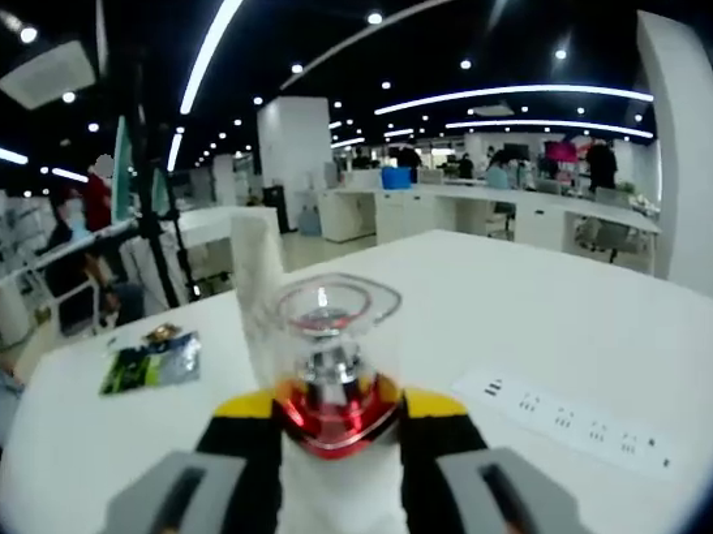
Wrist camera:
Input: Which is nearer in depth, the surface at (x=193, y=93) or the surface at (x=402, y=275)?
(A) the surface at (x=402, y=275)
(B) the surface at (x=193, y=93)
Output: (A) the surface at (x=402, y=275)
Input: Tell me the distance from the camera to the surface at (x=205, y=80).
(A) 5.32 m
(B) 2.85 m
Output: (B) 2.85 m
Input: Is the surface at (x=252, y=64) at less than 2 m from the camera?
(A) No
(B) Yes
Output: (A) No
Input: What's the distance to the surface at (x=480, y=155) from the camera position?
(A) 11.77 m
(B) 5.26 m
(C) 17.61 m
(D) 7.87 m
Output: (B) 5.26 m
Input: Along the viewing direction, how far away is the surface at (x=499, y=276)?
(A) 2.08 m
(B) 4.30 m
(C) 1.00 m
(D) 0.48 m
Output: (D) 0.48 m
